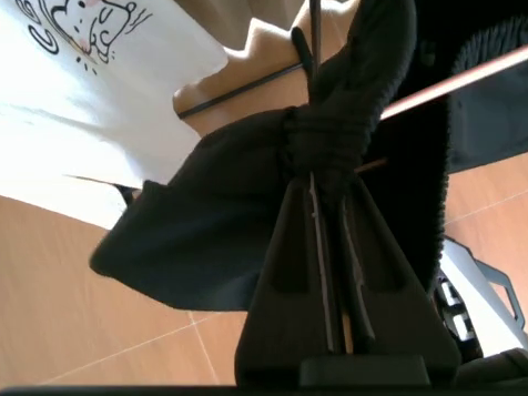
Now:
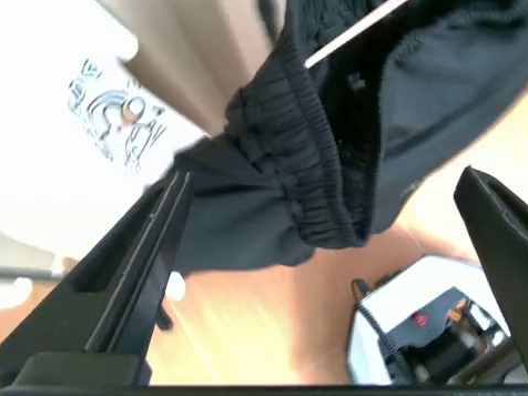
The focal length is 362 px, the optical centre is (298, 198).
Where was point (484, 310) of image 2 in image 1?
[454, 288]
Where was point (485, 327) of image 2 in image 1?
[450, 304]
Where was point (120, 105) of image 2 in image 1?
out of view
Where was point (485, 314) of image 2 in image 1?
[453, 292]
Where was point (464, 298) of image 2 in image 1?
[442, 276]
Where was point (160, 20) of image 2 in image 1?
out of view
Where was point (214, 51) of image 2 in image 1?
out of view
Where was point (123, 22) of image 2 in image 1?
out of view
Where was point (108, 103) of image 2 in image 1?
out of view
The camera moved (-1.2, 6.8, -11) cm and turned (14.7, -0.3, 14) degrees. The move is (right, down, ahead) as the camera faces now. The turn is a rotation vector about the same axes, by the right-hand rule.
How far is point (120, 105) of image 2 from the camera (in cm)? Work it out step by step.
Same point in image 1: out of view, so can't triangulate
Depth ≈ 63.2 cm
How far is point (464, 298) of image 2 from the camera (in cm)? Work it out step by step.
Same point in image 1: (442, 276)
Lens distortion: small
Without the rotation = (442, 276) rotated by (-14.7, 0.3, -14) degrees = (484, 338)
Disparity in y = 338 - 298 = 40 px
Pixels from centre = 338 - 198 = 140 px
Depth = (focal length × move down - pixels from centre × move ahead) / disparity = (362 × 6.8 - 140 × (-11)) / 40 = (2461.6 - (-1540)) / 40 = 4001.6 / 40 = 100.0 cm
